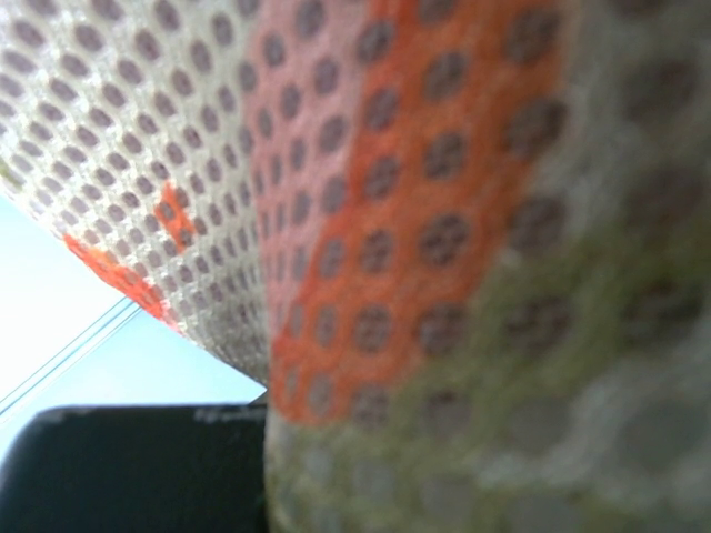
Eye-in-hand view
Operator: What distance separates pixel x=8, y=390 from the camera?
A. 73cm
B. 109cm
C. 49cm
D. 33cm
Robot: A.
Operator: Depth comparison between pixel x=153, y=252 and pixel x=90, y=458: which is farther?
A. pixel x=153, y=252
B. pixel x=90, y=458
Robot: A.
Operator: Work out how far pixel x=48, y=369 is from the camera's viewpoint.
A. 21cm
B. 77cm
C. 40cm
D. 11cm
Robot: B.
Operator: Compute the depth of pixel x=77, y=291 in camera coordinates.
A. 70cm
B. 142cm
Robot: A.
Operator: Is pixel x=174, y=379 in excess of 60cm from the lens?
A. Yes
B. No
Robot: A.
